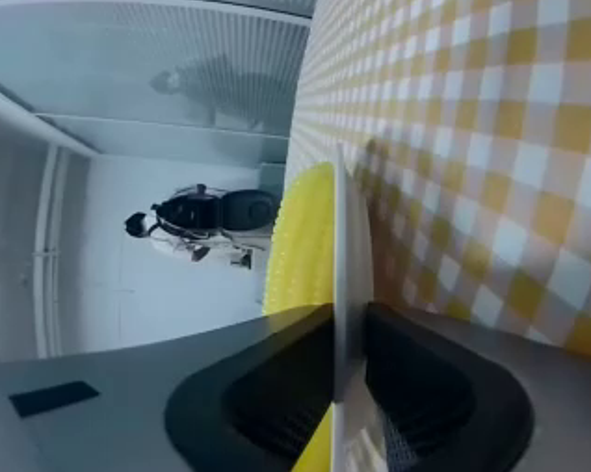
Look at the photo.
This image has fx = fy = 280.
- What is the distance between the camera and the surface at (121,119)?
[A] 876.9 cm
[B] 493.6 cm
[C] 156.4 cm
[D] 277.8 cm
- C
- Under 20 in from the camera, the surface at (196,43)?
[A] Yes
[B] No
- B
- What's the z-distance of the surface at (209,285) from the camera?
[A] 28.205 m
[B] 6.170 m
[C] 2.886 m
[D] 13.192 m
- C
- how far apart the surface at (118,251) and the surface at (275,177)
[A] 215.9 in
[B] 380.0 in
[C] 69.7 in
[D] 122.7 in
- C
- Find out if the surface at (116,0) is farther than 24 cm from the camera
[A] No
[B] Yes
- B
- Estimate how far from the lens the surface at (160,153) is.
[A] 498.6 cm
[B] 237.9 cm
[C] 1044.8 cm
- B
